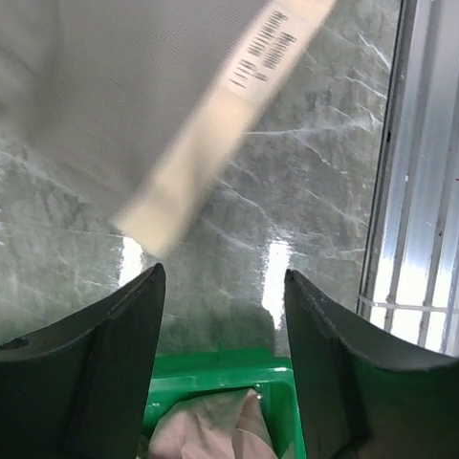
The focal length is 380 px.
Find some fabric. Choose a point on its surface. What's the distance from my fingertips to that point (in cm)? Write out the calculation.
Where the fingertips would meet: pixel (223, 276), depth ≈ 14.9 cm
Fabric: pixel (219, 426), depth ≈ 23.9 cm
Ahead = object depth - fingertip depth = 23.9 - 14.9 = 9.0 cm
Right of the fingertips ≈ -0.6 cm
Down from the fingertips ≈ 10.7 cm
Straight-line distance = √(ahead² + right² + down²) = √(9.0² + (-0.6)² + 10.7²) = 14.0 cm
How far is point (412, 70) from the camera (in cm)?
26.3
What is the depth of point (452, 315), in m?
0.282
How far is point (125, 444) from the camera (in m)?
0.101
